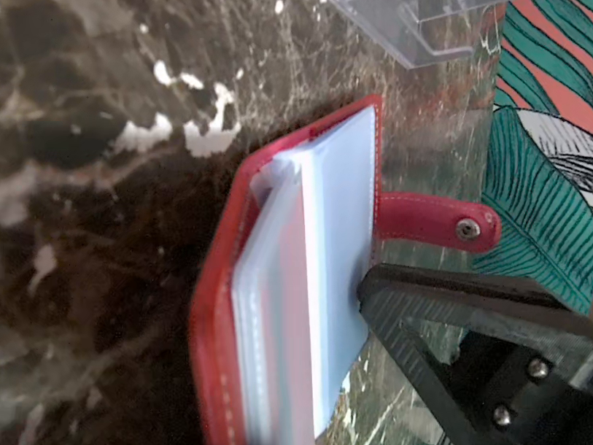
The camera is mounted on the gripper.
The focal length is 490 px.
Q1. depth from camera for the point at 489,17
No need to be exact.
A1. ~19 inches.

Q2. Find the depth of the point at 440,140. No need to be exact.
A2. ~14 inches.

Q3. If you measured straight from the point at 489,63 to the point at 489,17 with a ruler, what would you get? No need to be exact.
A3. ~2 inches.

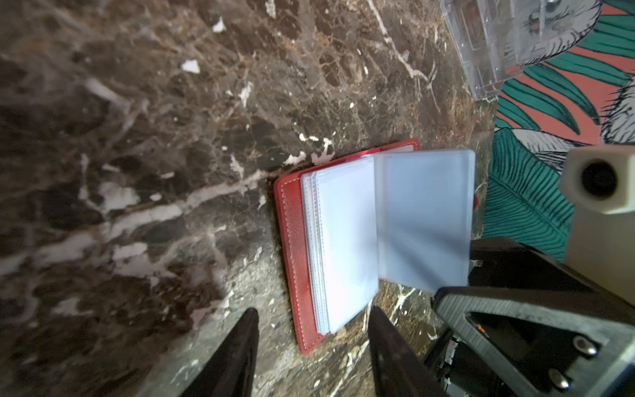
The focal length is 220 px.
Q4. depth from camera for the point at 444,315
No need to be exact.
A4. ~5 inches.

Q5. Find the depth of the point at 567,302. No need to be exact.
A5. ~4 inches.

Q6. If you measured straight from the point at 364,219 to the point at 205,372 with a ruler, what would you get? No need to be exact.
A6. ~5 inches.

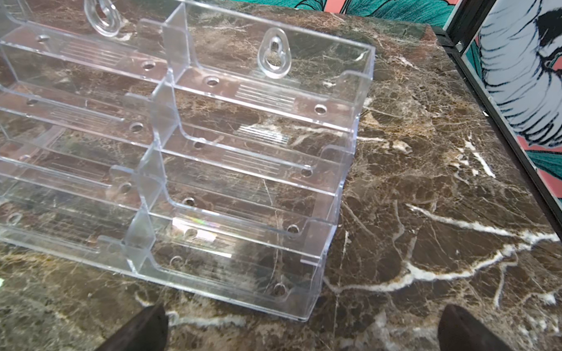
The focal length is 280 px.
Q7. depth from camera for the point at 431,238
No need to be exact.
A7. ~7 inches.

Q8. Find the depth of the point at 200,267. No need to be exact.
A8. ~7 inches.

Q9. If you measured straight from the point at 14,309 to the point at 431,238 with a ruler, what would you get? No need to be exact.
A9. ~10 inches.

